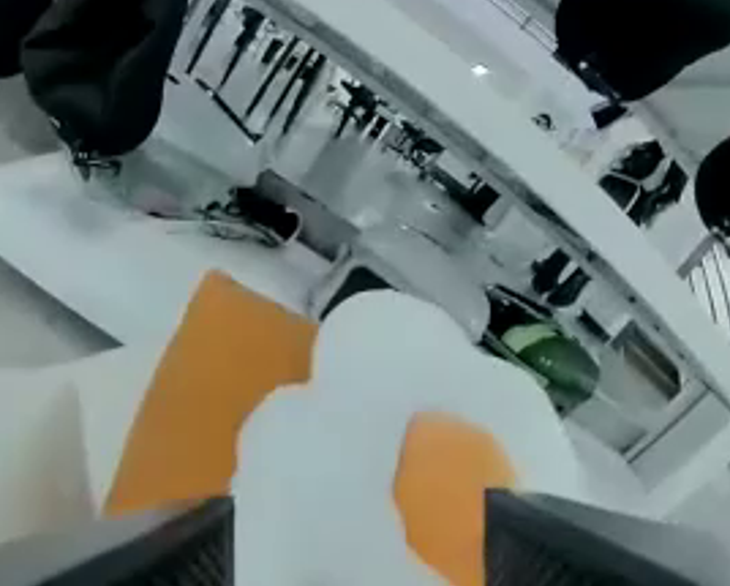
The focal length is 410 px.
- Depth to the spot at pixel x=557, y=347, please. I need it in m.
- 0.812 meters
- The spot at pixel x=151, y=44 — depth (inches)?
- 13.0 inches
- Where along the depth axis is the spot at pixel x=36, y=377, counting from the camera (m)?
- 0.260 meters
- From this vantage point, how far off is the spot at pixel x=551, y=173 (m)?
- 0.408 meters
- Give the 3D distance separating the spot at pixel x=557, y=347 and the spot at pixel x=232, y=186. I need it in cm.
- 75.4 centimeters
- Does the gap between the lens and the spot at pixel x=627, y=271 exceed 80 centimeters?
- no
